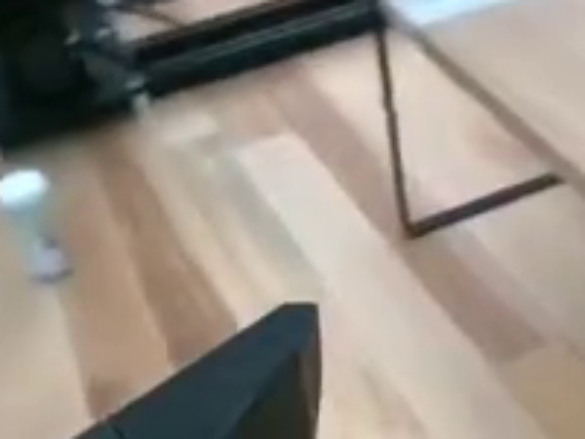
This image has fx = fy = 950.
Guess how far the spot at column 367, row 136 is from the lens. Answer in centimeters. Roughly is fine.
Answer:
63
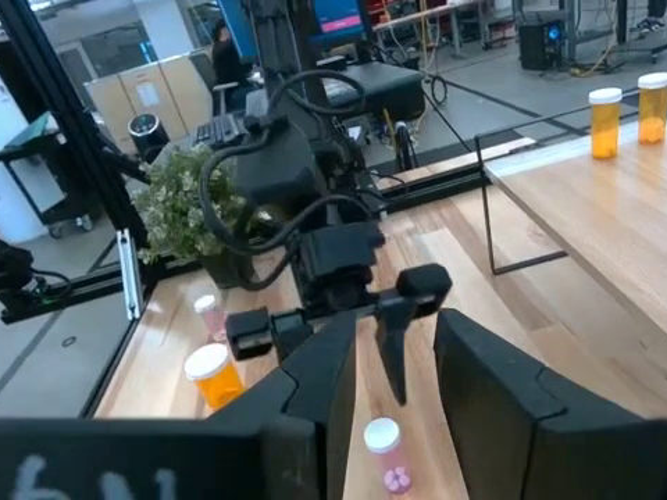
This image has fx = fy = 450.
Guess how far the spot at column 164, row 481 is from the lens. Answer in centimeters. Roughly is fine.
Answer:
4
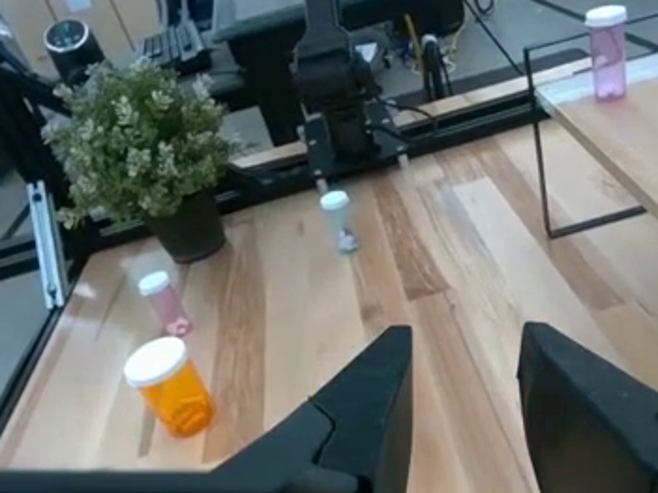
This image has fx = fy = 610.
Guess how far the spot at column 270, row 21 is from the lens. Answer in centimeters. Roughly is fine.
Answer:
109
